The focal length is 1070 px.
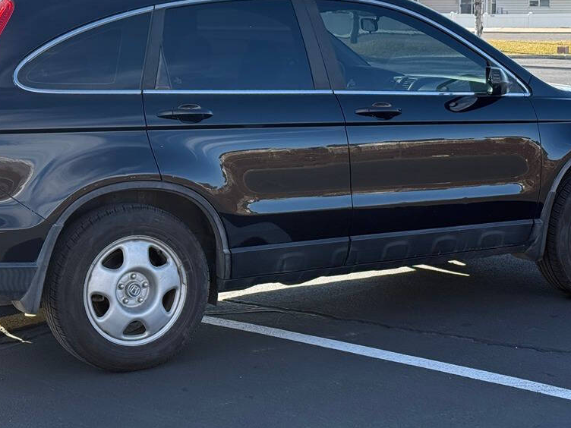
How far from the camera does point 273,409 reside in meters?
4.73

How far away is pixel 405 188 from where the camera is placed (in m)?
5.70

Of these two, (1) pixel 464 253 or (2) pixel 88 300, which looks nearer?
(2) pixel 88 300

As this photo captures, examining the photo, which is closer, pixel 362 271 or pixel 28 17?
pixel 28 17

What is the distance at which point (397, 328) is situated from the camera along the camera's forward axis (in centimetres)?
592

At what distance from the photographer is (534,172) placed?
6.13m

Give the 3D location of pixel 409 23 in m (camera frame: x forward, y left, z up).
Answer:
(5.88, -0.68, 1.05)

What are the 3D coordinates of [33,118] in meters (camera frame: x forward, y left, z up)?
(4.77, 1.13, 0.43)

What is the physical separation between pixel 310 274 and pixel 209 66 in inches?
46.8

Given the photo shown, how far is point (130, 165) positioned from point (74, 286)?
61 cm

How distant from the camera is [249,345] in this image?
5630 millimetres

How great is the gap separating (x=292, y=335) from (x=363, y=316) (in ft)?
1.76

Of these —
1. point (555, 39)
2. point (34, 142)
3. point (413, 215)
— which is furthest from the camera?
point (555, 39)

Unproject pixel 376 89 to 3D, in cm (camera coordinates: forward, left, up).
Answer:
(567, -48, 66)

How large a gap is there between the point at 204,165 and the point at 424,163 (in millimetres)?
1300

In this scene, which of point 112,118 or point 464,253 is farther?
point 464,253

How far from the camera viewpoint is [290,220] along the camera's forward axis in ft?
17.7

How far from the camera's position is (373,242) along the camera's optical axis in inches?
223

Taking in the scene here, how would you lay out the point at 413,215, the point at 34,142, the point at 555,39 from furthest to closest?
1. the point at 555,39
2. the point at 413,215
3. the point at 34,142

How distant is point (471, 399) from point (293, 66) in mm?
1889

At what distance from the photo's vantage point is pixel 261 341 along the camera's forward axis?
5.69 m

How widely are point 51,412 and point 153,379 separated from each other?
589mm

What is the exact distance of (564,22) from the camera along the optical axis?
5572cm
